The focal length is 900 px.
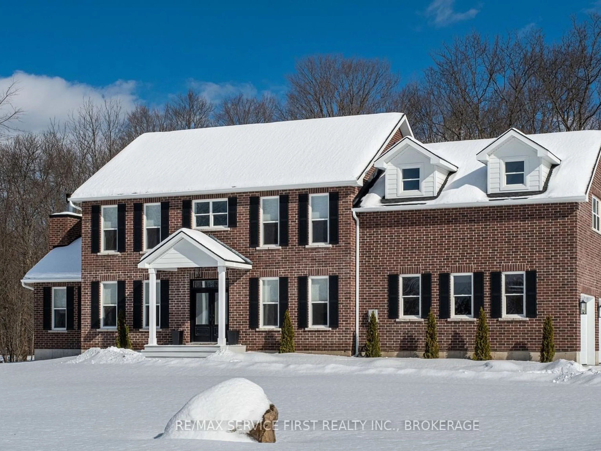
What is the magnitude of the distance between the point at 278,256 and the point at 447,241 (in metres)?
5.40

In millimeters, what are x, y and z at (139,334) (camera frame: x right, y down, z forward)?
(-5385, 3641, 30175)

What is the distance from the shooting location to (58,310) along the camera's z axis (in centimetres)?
3287

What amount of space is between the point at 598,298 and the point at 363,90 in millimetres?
24921

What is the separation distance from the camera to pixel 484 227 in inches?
1042

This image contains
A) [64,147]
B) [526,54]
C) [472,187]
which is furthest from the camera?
[64,147]

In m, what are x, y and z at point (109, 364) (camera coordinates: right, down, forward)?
(-5.62, 4.08, 26.59)

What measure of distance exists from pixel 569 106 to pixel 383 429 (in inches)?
1302

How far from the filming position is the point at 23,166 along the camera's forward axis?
50612mm

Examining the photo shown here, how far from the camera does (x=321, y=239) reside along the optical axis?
28180mm

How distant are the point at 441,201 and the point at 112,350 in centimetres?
1118

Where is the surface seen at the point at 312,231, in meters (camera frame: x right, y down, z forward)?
(0.39, 0.17, 28.24)

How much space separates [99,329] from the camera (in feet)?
101

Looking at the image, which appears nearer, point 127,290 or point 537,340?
point 537,340

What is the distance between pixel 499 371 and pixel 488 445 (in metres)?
11.7

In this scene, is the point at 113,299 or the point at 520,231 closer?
the point at 520,231

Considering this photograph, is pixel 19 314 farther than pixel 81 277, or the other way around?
pixel 19 314

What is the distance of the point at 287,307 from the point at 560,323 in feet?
27.5

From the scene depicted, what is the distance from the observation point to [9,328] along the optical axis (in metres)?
46.7

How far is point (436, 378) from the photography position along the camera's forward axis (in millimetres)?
21427

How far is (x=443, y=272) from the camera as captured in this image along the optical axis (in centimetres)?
2684

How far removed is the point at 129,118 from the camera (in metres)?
56.7

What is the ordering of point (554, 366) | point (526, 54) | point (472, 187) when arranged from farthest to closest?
point (526, 54) > point (472, 187) > point (554, 366)
